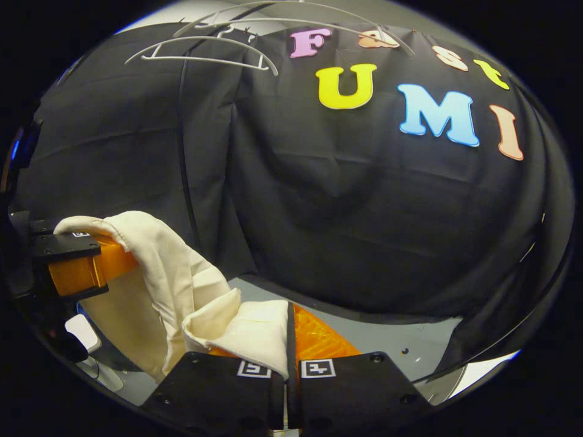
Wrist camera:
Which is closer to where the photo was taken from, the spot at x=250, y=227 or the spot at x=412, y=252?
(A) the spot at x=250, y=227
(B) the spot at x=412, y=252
(B)
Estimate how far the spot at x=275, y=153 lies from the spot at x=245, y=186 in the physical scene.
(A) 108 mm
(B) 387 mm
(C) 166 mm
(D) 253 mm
(D)
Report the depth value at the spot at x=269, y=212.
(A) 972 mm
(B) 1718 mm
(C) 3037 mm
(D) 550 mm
(A)
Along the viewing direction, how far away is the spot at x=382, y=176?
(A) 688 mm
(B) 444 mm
(A)
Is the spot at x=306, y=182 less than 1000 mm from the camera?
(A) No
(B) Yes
(B)
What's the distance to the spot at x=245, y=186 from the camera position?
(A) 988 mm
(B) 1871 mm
(A)
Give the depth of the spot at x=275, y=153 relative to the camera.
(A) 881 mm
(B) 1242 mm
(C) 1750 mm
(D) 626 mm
(A)
